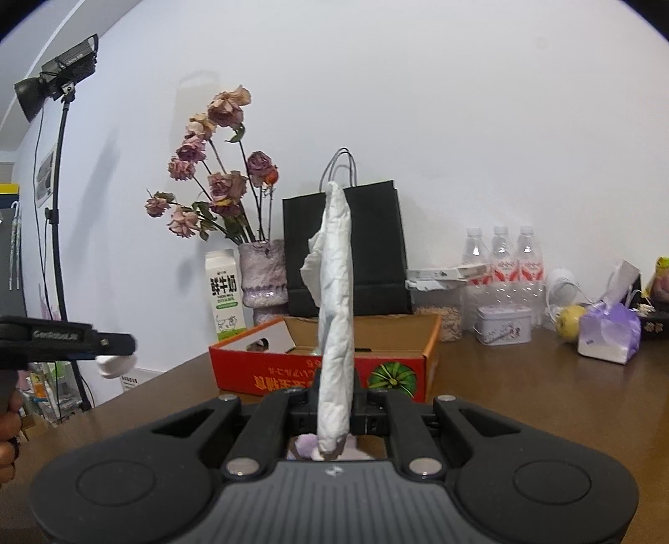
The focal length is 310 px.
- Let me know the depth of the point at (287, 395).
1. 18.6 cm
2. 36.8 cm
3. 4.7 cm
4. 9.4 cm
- 4.
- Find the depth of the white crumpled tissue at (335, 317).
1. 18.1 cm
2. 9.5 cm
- 2.
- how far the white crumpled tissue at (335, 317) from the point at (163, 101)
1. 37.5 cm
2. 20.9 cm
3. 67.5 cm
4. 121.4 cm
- 4.
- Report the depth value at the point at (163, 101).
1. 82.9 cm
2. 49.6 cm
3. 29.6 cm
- 1.
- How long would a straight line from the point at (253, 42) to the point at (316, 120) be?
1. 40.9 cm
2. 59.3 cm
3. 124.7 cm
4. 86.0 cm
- 1.
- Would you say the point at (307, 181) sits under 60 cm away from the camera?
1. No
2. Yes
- 1.
